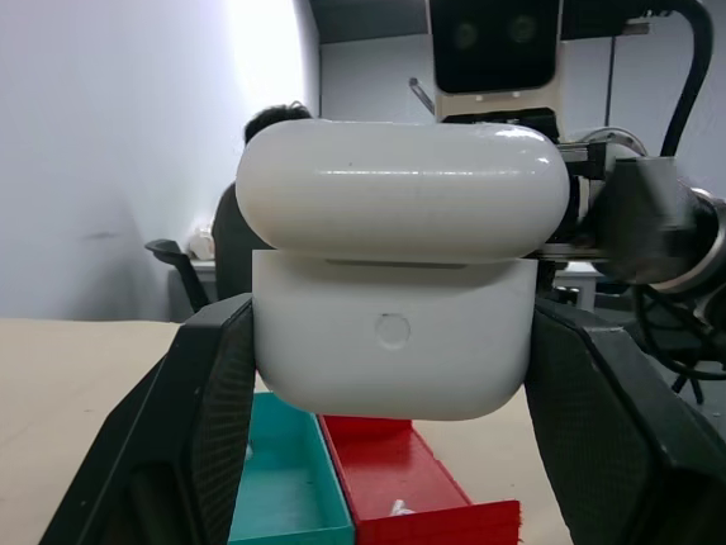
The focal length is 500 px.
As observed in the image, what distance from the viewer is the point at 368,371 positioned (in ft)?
0.286

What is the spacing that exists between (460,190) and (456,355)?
2.8 cm

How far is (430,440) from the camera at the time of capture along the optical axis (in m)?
0.388

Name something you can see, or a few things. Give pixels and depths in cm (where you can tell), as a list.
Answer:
- pale wall [74, 140]
- white case [395, 284]: 8.7 cm

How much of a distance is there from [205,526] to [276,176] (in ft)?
0.169

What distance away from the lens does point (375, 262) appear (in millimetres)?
88

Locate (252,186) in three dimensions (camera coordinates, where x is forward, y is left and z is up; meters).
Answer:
(0.080, 0.018, 0.014)

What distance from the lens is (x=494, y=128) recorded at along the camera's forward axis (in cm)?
8.4

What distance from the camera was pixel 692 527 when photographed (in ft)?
0.203

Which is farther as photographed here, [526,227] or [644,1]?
[644,1]

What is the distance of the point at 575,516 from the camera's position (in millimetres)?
74

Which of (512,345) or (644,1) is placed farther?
(644,1)

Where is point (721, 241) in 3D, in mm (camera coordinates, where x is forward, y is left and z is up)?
(258, -186, 16)

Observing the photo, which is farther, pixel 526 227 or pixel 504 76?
pixel 504 76

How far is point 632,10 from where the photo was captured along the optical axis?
0.505ft

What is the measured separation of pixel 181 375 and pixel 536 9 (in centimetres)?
14.9

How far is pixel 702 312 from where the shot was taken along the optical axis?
274 millimetres
